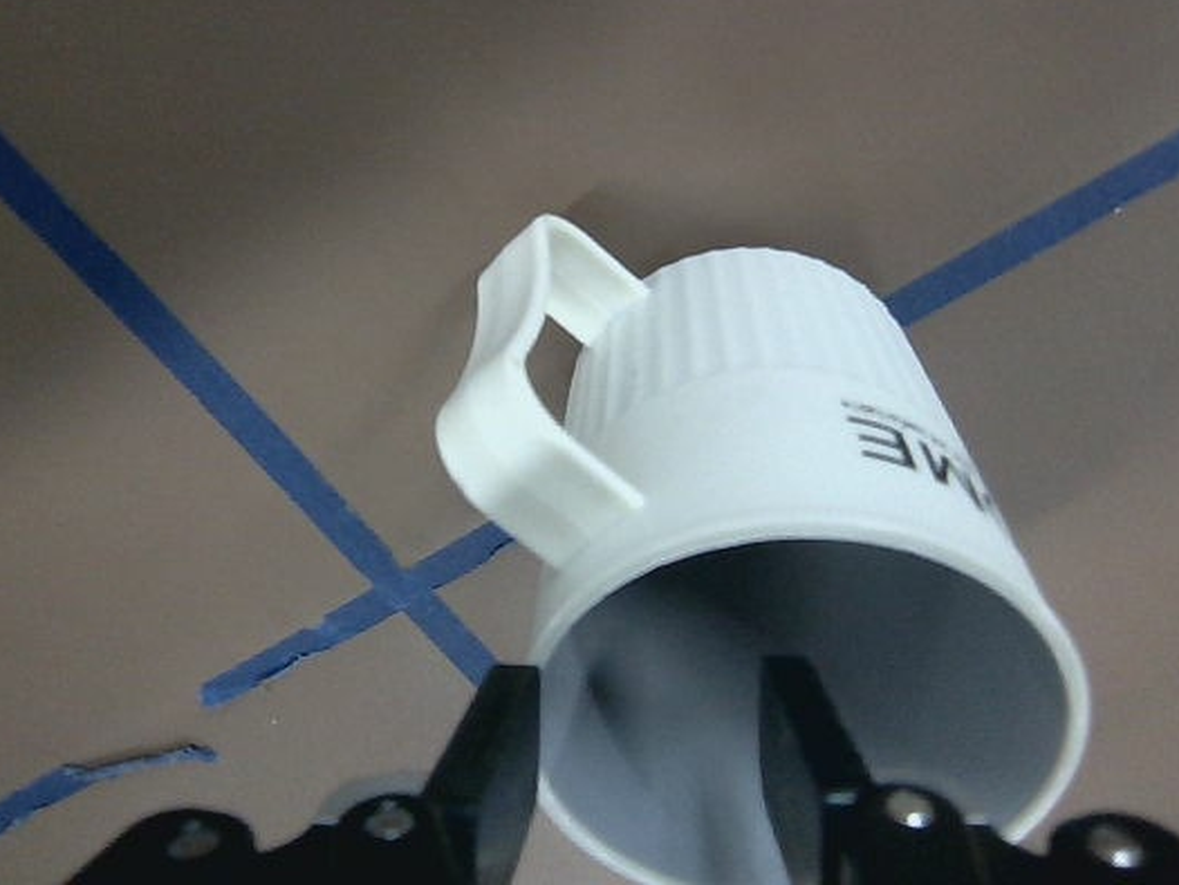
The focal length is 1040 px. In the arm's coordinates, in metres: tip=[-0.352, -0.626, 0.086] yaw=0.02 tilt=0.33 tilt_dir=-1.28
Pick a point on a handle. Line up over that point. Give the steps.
Handle: pixel (512, 458)
Where the gripper would land: (614, 603)
Offset right in the image ≈ -0.017 m
Offset up in the image ≈ 0.040 m
Image right, in the arm's axes = (cos(yaw), sin(yaw)) = (cos(0.02), sin(0.02)) = (1.000, 0.020)
Image up, in the arm's axes = (-sin(yaw), cos(yaw)) = (-0.020, 1.000)
Move = offset right × image right + offset up × image up = -0.017 × (1.000, 0.020) + 0.040 × (-0.020, 1.000) = (-0.018, 0.040) m
New position = tip + move = (-0.352, -0.626) + (-0.018, 0.040) = (-0.370, -0.586) m
Length of the move = √((-0.018)² + 0.040²) = 0.044 m
Lined up already (within 0.02 m)? 0.044 ≥ 0.02, so no
